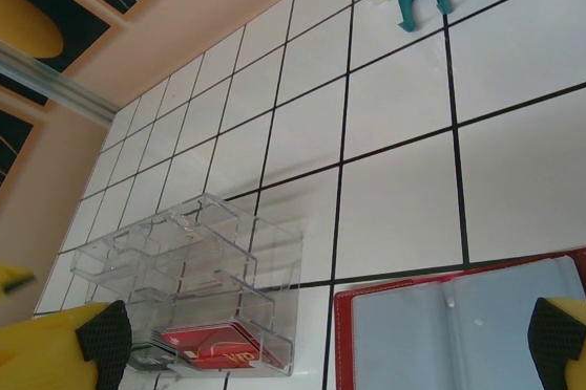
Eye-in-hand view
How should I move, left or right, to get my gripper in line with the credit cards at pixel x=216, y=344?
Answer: Left.
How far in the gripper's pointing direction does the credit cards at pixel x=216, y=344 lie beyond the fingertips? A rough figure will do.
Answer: 0.14 m.
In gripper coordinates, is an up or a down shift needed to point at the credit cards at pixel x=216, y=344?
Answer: Down.
